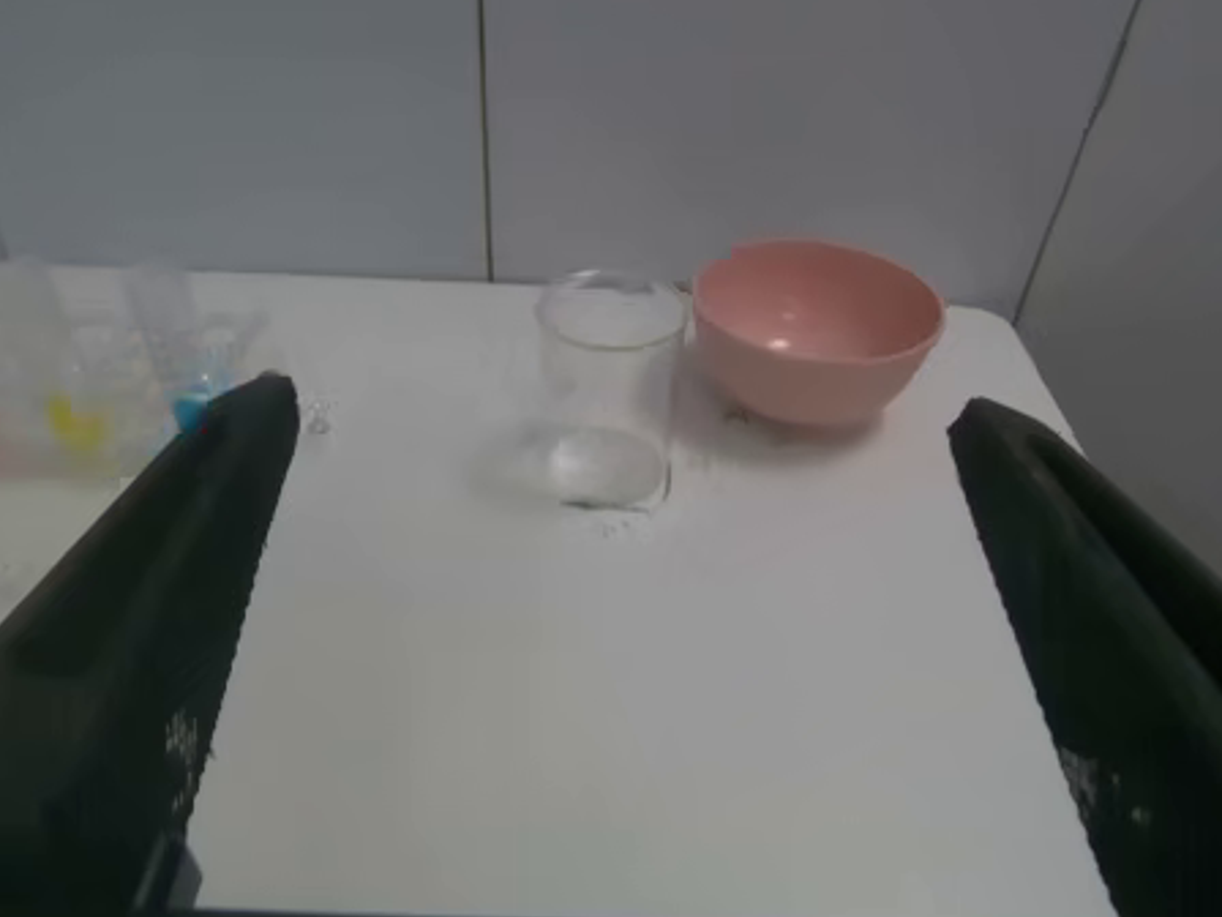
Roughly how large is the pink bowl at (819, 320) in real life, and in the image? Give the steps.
True size ~ 14.6 cm
Edges: (696, 332), (939, 332)
Apparent size = 939 - 696 = 243 px
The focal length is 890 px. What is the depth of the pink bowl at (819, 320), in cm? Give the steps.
Distance from the camera = focal length * true size / apparent size = 890 * 14.6 / 243 = 53.5 cm
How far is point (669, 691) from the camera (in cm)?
39.4
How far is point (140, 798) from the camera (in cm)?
7.7
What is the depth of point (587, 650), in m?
0.411
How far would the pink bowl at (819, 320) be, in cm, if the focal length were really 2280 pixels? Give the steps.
Distance from the camera = focal length * true size / apparent size = 2280 * 14.6 / 243 = 137.0 cm
